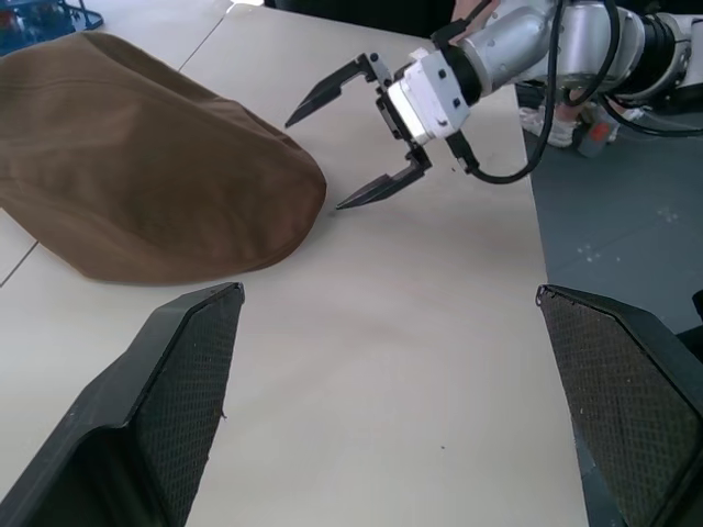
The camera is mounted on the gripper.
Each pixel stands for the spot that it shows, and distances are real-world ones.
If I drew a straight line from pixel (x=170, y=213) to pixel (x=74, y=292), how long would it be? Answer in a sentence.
Pixel (x=170, y=213) and pixel (x=74, y=292) sit about 8.6 cm from each other.
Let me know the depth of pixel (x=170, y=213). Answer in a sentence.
From the viewpoint of this photo, pixel (x=170, y=213) is 27.3 cm away.
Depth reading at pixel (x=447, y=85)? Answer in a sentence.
The camera's distance to pixel (x=447, y=85) comes out to 28.7 cm.
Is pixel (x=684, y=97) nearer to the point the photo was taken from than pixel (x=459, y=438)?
no
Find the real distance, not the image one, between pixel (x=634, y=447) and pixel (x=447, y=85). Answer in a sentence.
distance from pixel (x=634, y=447) to pixel (x=447, y=85) is roughly 26.7 cm
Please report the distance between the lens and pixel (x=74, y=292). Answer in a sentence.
From the lens, pixel (x=74, y=292) is about 28.2 cm away.
